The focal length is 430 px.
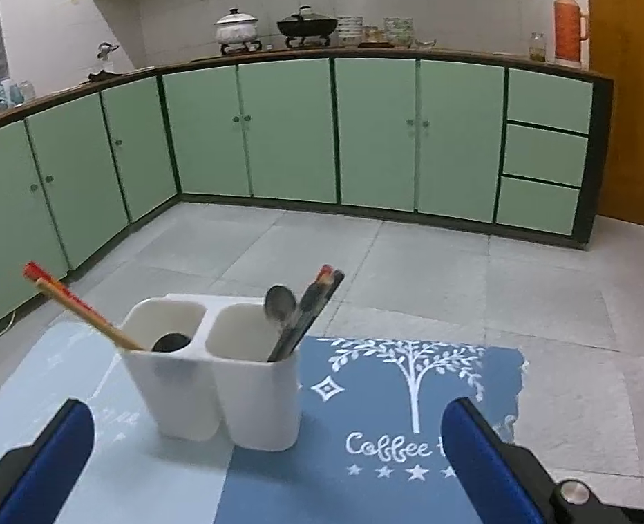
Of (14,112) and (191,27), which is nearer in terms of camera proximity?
(14,112)

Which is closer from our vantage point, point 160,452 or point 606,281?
point 160,452

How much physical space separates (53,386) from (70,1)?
2451 millimetres

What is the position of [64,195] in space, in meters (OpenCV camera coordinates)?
(-1.053, -0.293, 1.507)

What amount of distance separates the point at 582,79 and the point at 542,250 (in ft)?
2.512

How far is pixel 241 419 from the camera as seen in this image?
0.338m

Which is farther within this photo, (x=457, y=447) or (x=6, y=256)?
(x=6, y=256)

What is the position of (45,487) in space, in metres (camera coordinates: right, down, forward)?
(-0.061, 0.050, 0.070)

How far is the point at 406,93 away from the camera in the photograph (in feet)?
5.425

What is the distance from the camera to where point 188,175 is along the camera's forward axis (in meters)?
2.241

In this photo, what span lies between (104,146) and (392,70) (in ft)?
4.308

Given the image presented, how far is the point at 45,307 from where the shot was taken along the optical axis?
56.78 inches

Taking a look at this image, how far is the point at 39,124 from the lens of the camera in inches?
51.89

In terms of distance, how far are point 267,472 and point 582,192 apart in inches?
69.61

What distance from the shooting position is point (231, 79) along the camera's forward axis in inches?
73.68

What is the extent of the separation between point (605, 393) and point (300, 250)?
127.3cm

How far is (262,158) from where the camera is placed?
2041mm

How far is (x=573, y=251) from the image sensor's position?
5.598 ft

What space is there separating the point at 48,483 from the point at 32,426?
1.338ft

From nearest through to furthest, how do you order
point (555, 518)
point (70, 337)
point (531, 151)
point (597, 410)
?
point (555, 518) < point (70, 337) < point (597, 410) < point (531, 151)

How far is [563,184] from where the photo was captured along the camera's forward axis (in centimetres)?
158.8

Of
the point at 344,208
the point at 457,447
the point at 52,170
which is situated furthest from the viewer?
the point at 344,208

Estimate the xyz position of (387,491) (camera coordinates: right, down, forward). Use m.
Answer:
(0.061, 0.193, 0.320)
